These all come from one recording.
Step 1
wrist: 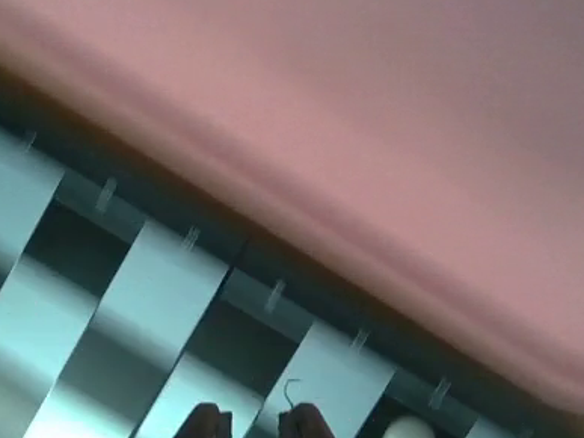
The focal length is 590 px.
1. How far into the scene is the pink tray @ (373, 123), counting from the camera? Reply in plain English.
The distance from the camera to the pink tray @ (373, 123) comes out to 20.4cm.
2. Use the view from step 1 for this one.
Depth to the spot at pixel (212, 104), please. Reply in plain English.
In camera coordinates, the spot at pixel (212, 104) has a depth of 20.3cm.
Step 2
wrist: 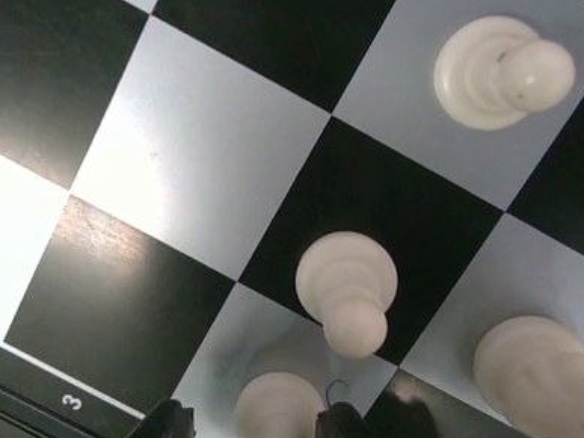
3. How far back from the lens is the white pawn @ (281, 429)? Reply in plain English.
The range from the camera to the white pawn @ (281, 429) is 9.4cm.
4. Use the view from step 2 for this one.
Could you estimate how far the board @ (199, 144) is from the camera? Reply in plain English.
Judging by eye, the board @ (199, 144) is 9.4cm from the camera.
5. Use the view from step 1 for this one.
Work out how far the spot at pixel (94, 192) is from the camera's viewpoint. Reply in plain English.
The spot at pixel (94, 192) is at a depth of 19.2cm.
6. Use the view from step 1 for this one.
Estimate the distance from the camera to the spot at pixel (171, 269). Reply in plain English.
The estimated depth of the spot at pixel (171, 269) from the camera is 19.4cm.
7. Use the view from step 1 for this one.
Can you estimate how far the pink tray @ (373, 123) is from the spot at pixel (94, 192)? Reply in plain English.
Measured point to point, the spot at pixel (94, 192) and the pink tray @ (373, 123) are 9.7cm apart.
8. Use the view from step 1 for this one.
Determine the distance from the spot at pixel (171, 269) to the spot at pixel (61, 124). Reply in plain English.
The direct distance between the spot at pixel (171, 269) and the spot at pixel (61, 124) works out to 6.1cm.
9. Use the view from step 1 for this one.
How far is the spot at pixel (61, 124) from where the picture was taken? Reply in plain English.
The camera depth at the spot at pixel (61, 124) is 19.3cm.
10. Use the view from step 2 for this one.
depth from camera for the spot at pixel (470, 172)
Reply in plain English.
Along the camera's viewing axis, the spot at pixel (470, 172) is 9.5cm out.
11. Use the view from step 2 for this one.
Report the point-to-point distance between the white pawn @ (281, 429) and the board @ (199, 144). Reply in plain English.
A string stretched from the white pawn @ (281, 429) to the board @ (199, 144) would measure 4.7cm.
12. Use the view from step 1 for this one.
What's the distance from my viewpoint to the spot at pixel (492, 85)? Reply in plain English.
Looking through the camera, the spot at pixel (492, 85) is about 20.4cm away.
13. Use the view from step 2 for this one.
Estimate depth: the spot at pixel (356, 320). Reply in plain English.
Looking through the camera, the spot at pixel (356, 320) is about 7.9cm away.
